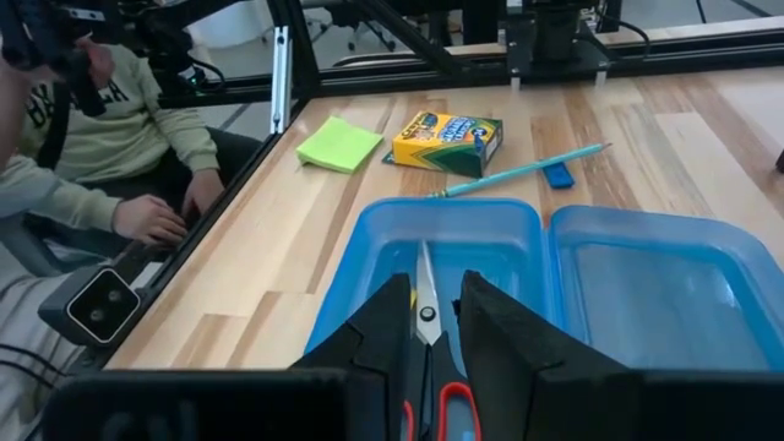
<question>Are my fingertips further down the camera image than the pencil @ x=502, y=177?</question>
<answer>Yes.</answer>
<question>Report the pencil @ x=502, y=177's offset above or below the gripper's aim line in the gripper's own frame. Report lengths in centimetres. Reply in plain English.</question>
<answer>In the gripper frame, the vertical correction needed to align with the pencil @ x=502, y=177 is 3.8 cm down.</answer>
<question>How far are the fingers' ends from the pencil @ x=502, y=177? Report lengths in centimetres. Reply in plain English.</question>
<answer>The pencil @ x=502, y=177 lies roughly 29.5 cm from the fingertips.</answer>
